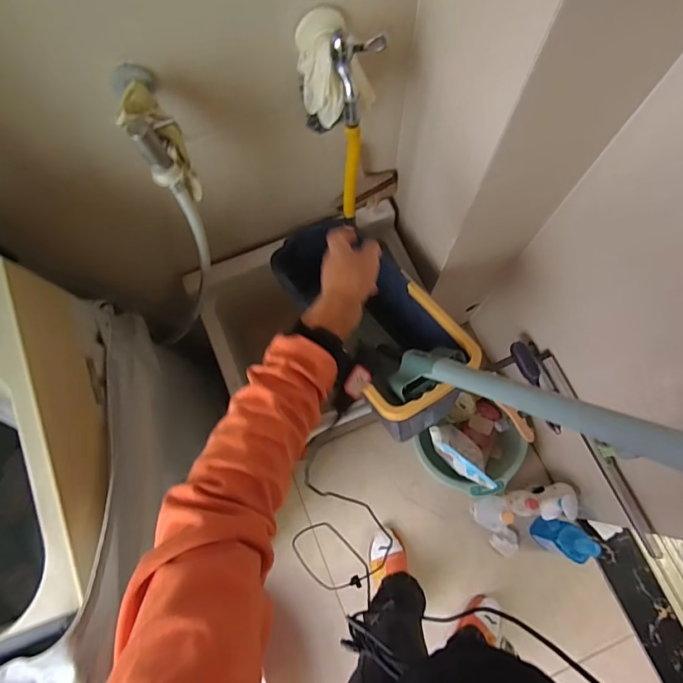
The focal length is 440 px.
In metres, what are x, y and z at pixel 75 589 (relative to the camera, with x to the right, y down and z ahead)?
(-0.280, 0.261, 0.464)

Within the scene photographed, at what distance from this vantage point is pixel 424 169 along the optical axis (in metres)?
0.755

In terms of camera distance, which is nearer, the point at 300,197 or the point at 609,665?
the point at 300,197

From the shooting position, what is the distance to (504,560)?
1.198m

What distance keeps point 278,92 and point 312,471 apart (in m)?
0.928

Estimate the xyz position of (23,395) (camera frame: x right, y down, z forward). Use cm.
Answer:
(-35.3, 6.0, 48.9)

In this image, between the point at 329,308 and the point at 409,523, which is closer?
the point at 329,308

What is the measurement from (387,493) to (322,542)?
22.9 centimetres

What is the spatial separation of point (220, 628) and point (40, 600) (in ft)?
1.226

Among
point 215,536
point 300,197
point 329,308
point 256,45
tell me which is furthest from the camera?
point 300,197

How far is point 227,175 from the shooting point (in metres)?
0.864

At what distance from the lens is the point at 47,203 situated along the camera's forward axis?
2.186 ft

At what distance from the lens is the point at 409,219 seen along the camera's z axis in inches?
36.84

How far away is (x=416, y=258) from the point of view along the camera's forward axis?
3.229 ft

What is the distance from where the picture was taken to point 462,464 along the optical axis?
1.066m

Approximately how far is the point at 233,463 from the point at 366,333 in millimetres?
653

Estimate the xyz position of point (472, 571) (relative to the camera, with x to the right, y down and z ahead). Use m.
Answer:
(0.359, 0.630, 1.207)

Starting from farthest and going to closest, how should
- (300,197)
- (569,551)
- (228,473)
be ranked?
(569,551) > (300,197) > (228,473)

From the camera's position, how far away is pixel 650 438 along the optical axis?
1.242ft

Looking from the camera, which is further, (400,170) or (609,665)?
(609,665)

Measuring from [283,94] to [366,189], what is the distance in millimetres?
236

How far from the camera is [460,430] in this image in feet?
4.172

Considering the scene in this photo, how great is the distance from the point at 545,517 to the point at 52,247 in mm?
1217
